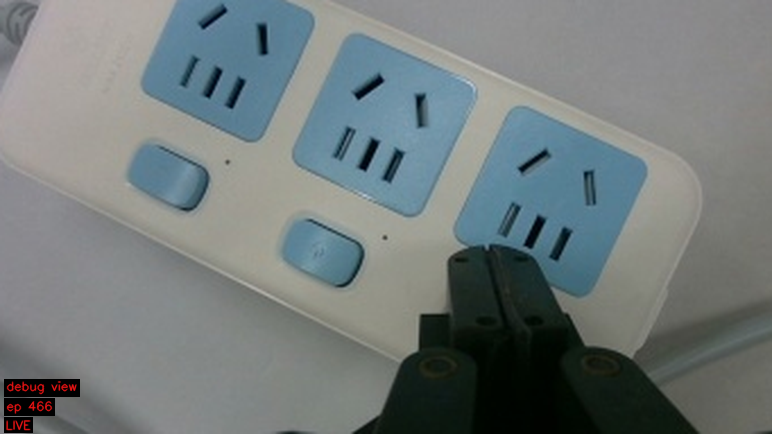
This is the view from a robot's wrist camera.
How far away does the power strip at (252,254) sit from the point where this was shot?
0.115m
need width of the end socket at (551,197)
0.033m
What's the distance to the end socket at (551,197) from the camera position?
0.110m
